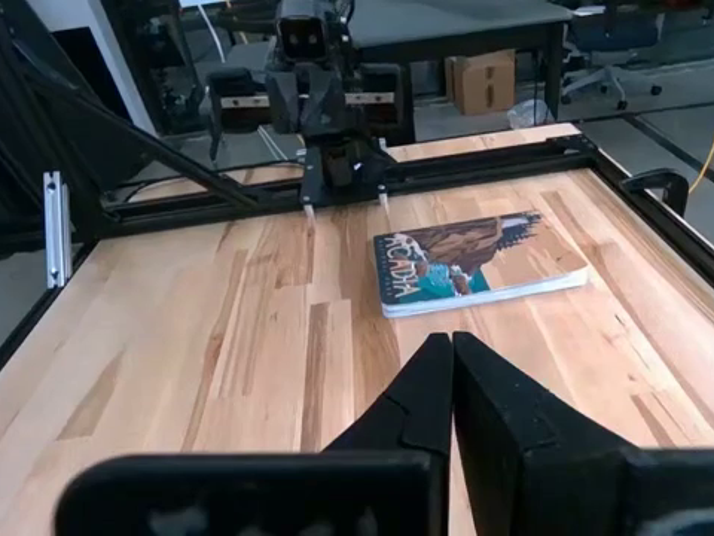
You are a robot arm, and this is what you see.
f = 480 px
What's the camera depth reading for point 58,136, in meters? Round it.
About 0.64 metres.

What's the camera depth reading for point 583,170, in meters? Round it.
About 0.67 metres.

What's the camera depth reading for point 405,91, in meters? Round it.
About 0.50 metres.

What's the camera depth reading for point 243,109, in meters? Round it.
About 0.50 metres.

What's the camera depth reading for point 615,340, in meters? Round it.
About 0.41 metres.

